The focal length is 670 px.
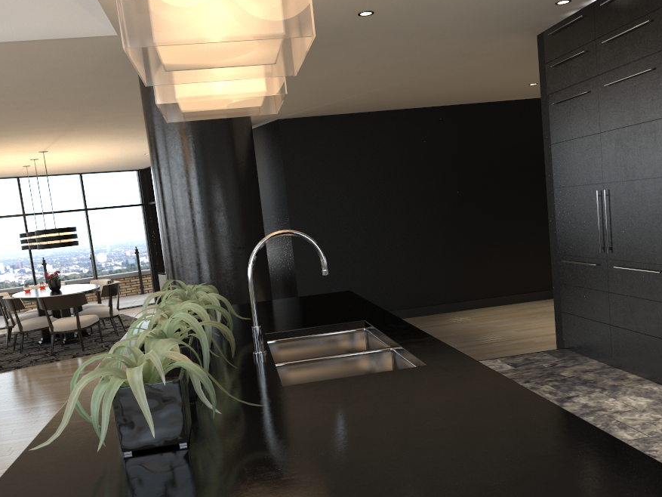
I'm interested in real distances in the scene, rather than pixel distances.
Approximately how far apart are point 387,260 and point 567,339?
148 inches

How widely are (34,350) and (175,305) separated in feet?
26.4

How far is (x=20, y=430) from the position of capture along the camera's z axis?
5474mm

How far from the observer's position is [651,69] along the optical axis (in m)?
3.97

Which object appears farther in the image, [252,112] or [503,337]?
[503,337]

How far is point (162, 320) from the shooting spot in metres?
2.14

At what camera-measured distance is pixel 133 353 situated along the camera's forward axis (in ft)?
4.88

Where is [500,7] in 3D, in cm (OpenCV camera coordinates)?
(112, -158, 450)

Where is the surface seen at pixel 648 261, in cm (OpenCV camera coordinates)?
(200, 8, 418)

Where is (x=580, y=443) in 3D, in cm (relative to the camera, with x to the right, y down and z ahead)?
(46, 36, 119)

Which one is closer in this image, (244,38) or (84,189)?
(244,38)

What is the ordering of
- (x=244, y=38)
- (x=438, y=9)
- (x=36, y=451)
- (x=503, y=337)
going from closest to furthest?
(x=36, y=451) → (x=244, y=38) → (x=438, y=9) → (x=503, y=337)

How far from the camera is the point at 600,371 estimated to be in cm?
462

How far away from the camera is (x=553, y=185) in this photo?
5297mm

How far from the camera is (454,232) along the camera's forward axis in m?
8.95

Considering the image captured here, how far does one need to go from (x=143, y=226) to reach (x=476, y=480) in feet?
43.4

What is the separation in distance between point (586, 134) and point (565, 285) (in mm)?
1205

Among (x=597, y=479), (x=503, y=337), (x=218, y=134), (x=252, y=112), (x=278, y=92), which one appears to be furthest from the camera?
(x=503, y=337)

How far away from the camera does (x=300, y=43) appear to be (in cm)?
227

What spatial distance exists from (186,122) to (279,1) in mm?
2752

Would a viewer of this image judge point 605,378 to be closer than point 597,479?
No

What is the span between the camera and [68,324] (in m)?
8.92

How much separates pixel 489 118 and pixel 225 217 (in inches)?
210
